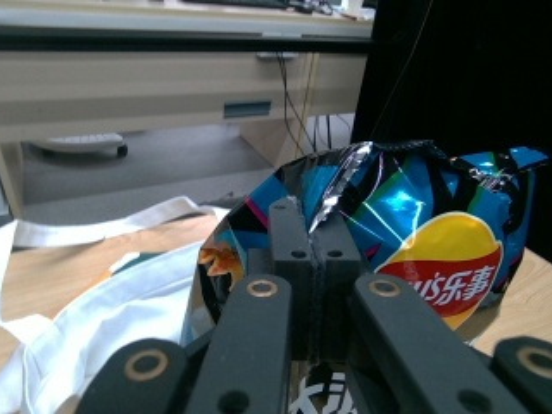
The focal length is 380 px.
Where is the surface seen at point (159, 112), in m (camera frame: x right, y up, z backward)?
(-0.439, 0.354, -1.391)

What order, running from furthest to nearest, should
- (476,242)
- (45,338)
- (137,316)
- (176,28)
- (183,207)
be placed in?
1. (176,28)
2. (183,207)
3. (137,316)
4. (45,338)
5. (476,242)

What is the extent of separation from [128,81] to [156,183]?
52.2cm

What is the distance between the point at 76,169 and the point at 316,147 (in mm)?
1159

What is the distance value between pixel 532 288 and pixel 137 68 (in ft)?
4.148

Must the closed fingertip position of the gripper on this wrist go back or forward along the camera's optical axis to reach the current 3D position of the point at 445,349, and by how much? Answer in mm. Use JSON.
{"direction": "back", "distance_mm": 56}

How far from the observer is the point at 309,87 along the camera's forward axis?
5.358ft

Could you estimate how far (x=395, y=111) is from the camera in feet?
4.759

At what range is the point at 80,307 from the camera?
273mm

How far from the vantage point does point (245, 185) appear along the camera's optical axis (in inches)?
69.71

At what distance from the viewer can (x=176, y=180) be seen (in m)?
1.732

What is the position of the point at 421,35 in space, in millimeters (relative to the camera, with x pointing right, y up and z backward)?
(501, 592, -1305)

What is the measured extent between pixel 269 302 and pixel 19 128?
4.670 feet

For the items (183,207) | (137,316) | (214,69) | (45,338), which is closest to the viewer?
(45,338)

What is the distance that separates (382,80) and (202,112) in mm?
696

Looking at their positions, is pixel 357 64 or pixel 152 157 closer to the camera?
pixel 357 64

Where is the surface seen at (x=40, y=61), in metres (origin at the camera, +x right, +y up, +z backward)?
(-0.726, 0.450, -1.117)

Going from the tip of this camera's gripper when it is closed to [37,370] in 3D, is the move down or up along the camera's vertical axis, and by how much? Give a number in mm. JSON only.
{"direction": "down", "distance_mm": 95}

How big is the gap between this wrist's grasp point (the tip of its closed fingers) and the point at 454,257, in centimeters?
5.5

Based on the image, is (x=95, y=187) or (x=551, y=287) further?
(x=95, y=187)

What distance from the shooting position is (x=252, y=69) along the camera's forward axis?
146.8 cm

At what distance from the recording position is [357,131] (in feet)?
5.068

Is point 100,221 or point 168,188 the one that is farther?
point 168,188

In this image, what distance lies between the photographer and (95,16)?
106.4 cm

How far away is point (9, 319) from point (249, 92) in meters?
1.320

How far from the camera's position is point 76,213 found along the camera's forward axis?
143.3cm

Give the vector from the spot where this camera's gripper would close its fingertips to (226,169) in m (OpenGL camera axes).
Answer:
(-0.254, 0.194, -1.763)
